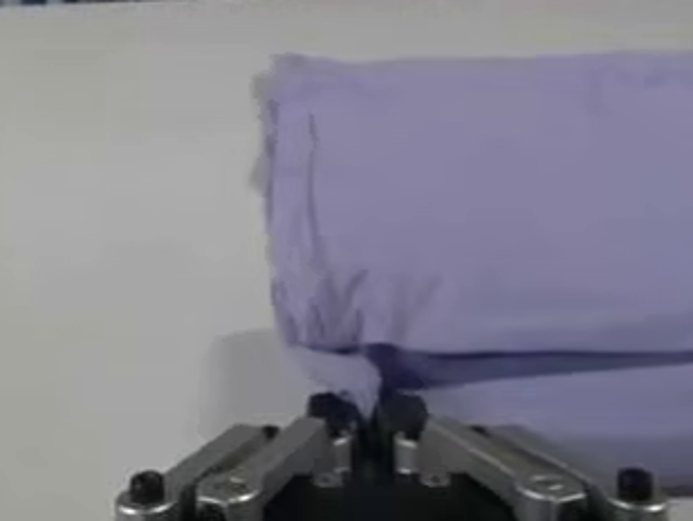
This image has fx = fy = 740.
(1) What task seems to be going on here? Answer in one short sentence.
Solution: The gripper seems to be folding or unfolding a piece of cloth.
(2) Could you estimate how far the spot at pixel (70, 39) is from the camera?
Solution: It's about 20.3 inches away.
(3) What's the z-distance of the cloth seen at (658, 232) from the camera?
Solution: Maybe 12.5 inches.
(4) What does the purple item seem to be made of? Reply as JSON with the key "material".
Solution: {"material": "fabric"}
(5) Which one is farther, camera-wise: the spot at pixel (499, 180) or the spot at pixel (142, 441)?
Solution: The farther one is the spot at pixel (499, 180).
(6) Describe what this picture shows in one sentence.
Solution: A robotic gripper is pinching the edge of a light purple cloth that lies folded on a pale, plain surface.
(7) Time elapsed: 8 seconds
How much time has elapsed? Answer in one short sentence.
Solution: 8 seconds have elapsed.
